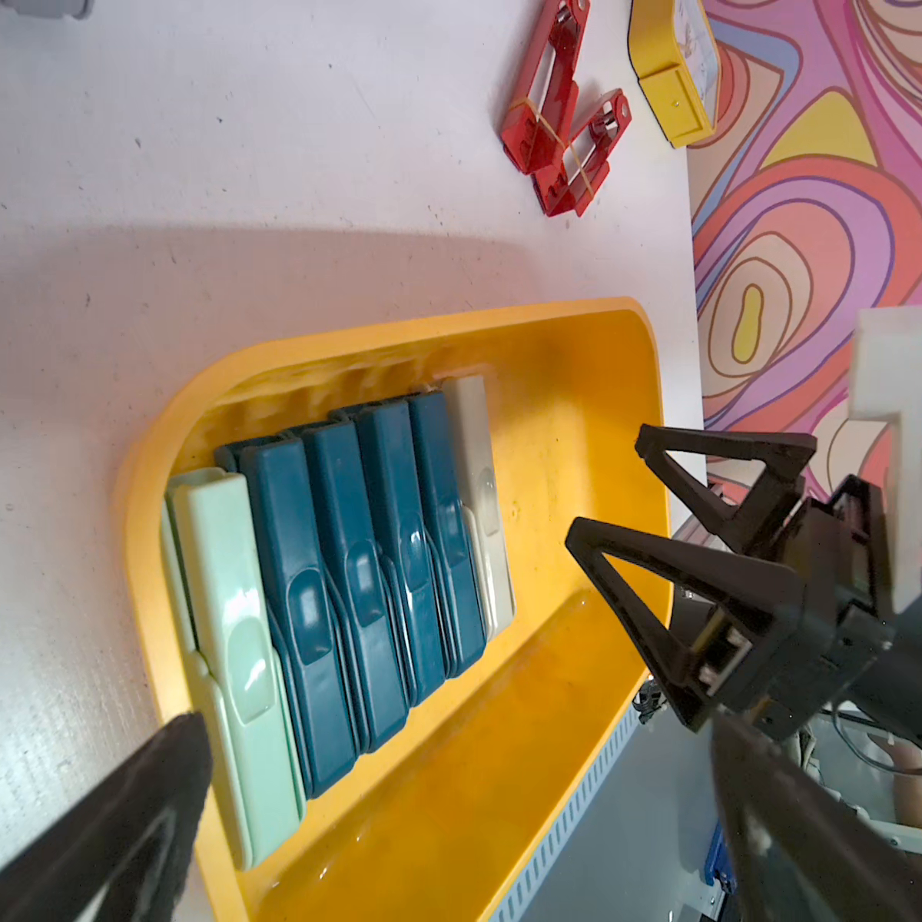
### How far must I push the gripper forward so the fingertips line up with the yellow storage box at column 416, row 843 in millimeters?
82mm

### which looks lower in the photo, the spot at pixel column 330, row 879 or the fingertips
The spot at pixel column 330, row 879

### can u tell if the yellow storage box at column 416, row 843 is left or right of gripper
Left

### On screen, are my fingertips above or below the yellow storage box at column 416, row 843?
Above

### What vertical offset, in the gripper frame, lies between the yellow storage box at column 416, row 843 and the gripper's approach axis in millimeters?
Down: 185mm

